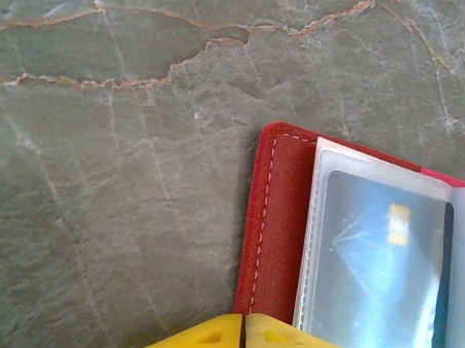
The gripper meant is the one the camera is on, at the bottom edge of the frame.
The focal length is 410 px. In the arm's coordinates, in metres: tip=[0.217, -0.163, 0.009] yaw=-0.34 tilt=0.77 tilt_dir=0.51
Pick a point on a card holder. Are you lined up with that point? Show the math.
Card holder: at (277, 230)
Where the gripper would land if it went straight down: (239, 336)
Offset right in the image ~ 0.009 m
Offset up in the image ~ 0.025 m
Image right, in the arm's axes = (cos(yaw), sin(yaw)) = (cos(-0.34), sin(-0.34)) = (0.943, -0.333)
Image up, in the arm's axes = (-sin(yaw), cos(yaw)) = (0.333, 0.943)
Move = offset right * image right + offset up * image up = 0.009 * (0.943, -0.333) + 0.025 * (0.333, 0.943) = (0.017, 0.021) m
New position = tip + move = (0.217, -0.163) + (0.017, 0.021) = (0.234, -0.142) m
Length of the move = sqrt(0.017**2 + 0.021**2) = 0.027 m
Lined up (within 0.02 m)? 0.027 >= 0.02, so no
